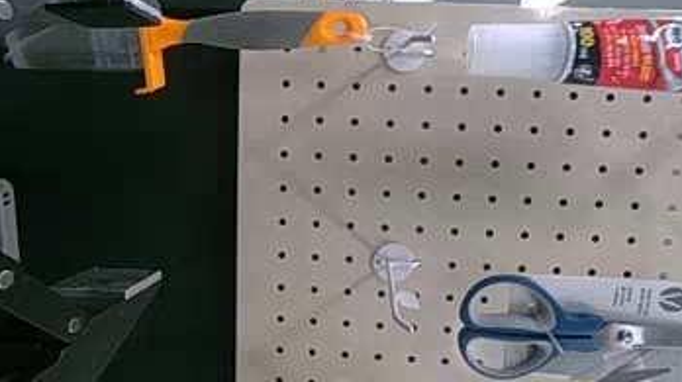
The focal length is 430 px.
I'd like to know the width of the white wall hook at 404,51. Approx. 3.9 cm
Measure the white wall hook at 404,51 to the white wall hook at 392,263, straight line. Approx. 17.2 cm
